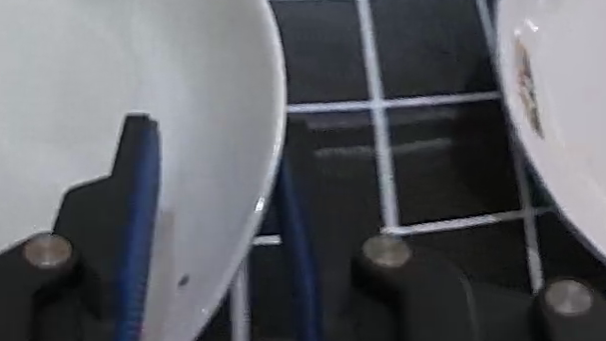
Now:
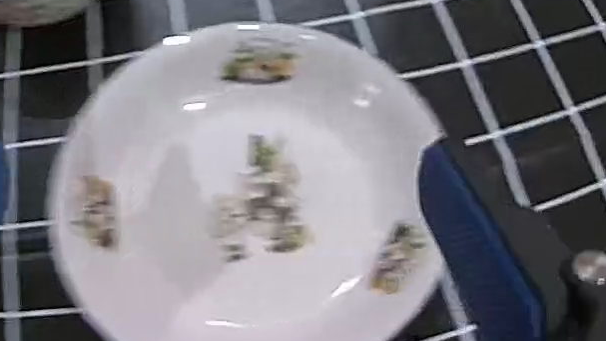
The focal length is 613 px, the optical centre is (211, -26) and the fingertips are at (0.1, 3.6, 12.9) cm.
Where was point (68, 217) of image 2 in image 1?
[514, 87]
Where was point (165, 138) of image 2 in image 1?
[568, 1]
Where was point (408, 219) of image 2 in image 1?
out of view
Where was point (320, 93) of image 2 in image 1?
out of view
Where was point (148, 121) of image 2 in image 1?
out of view
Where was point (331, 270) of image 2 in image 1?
out of view
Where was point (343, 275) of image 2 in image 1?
out of view
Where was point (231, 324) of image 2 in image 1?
out of view
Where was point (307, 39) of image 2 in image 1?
out of view
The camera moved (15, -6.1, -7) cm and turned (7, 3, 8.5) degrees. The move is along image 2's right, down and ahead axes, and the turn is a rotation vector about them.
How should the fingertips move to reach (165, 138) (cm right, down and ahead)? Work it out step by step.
In image 1: (568, 1)
Lens distortion: too large to triangulate
Depth by eye ≈ 28.3 cm
Right of the camera ≈ -2.2 cm
Down from the camera ≈ 7.8 cm
From the fingertips = (right, down, depth) − fingertips = (-2.2, 7.8, 28.3) − (0.1, 3.6, 12.9) = (-2.3, 4.2, 15.4) cm
Between the fingers? no
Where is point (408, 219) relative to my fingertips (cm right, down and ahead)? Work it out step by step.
In image 1: out of view, so can't triangulate
Depth by eye ≈ 23.8 cm
Right of the camera ≈ 8.5 cm
Down from the camera ≈ 10.5 cm
From the fingertips = (right, down, depth) − fingertips = (8.5, 10.5, 23.8) − (0.1, 3.6, 12.9) = (8.4, 6.9, 10.9) cm
Between the fingers? no
